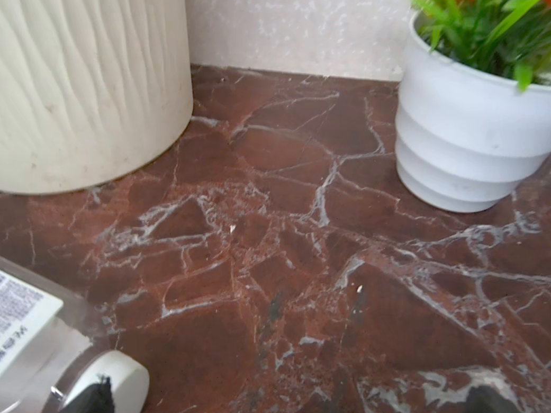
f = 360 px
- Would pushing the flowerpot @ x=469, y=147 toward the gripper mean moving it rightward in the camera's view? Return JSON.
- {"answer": "no"}
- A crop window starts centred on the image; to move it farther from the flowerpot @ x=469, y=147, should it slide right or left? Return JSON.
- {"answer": "left"}
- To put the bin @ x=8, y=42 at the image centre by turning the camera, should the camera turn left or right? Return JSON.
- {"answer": "left"}
